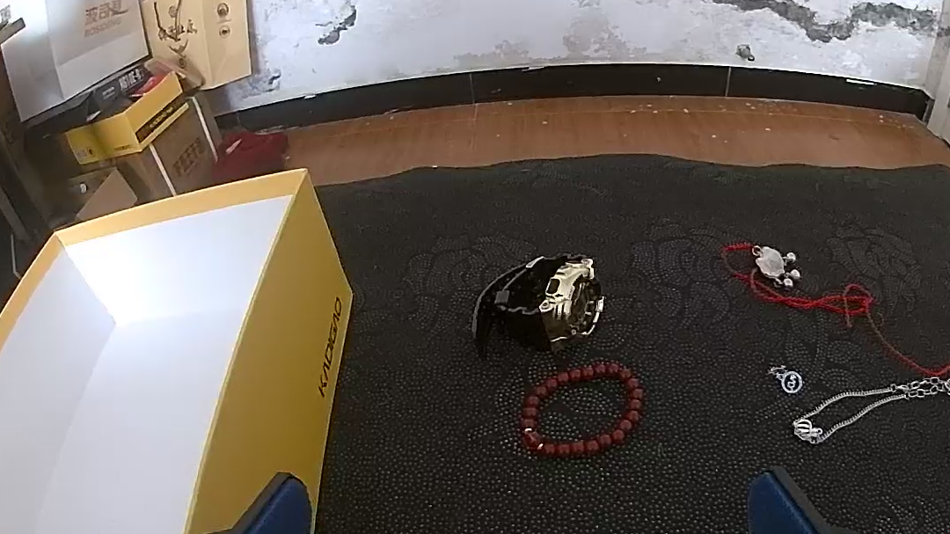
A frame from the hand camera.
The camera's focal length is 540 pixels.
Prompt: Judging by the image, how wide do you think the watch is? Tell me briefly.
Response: That'd be about 83 millimeters.

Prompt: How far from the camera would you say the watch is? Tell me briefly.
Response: Its depth is about 305 millimeters.

